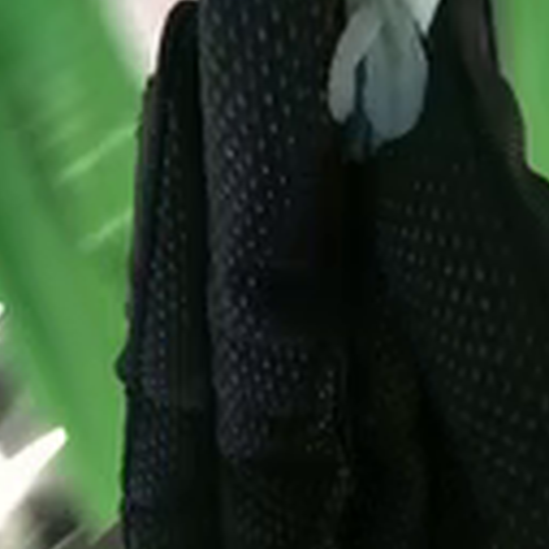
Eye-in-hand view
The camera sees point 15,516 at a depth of 3.0 metres.
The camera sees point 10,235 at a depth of 1.2 metres.
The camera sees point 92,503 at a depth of 1.5 metres.
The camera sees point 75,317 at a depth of 1.3 metres.
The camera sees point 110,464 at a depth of 1.5 metres.
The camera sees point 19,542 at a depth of 3.0 metres.
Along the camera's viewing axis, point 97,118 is 1.2 metres out.
